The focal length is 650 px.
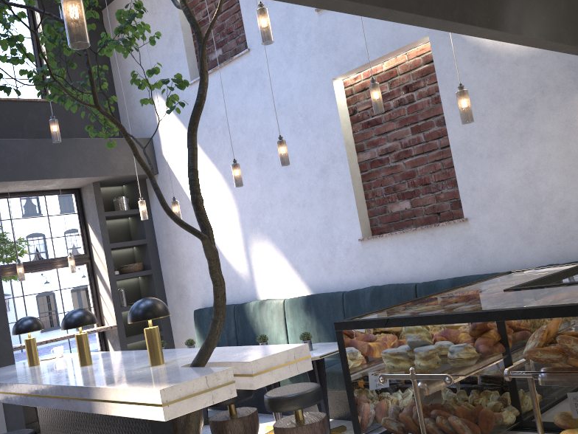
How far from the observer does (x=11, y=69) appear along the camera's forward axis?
28.7 ft

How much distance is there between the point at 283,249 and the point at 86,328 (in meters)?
3.18

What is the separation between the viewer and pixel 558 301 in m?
1.78

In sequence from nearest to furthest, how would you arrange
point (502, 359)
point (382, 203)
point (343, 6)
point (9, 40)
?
1. point (502, 359)
2. point (343, 6)
3. point (9, 40)
4. point (382, 203)

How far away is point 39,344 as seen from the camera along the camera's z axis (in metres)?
7.76

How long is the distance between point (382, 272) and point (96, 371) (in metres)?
2.94

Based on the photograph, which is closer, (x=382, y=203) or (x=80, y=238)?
(x=382, y=203)

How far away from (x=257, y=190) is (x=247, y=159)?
1.29ft

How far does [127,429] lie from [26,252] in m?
4.74

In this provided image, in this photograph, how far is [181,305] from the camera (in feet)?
28.8

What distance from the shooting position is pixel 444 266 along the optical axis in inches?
224

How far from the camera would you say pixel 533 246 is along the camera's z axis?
16.6ft

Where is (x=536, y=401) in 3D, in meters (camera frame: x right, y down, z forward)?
(0.66, 0.49, 1.73)

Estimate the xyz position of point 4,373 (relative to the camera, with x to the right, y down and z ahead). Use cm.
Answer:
(-230, 126, 525)

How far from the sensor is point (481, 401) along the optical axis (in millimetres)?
1854

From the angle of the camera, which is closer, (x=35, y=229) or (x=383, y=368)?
(x=383, y=368)

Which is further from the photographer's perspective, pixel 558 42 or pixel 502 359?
pixel 558 42

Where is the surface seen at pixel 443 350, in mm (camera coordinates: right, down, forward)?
(458, 397, 1934)

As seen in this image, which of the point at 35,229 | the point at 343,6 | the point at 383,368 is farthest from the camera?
the point at 35,229

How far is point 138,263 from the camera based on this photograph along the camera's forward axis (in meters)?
9.20

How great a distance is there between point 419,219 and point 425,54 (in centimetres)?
147

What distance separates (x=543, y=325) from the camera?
1700 millimetres

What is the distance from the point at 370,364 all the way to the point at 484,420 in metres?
0.42
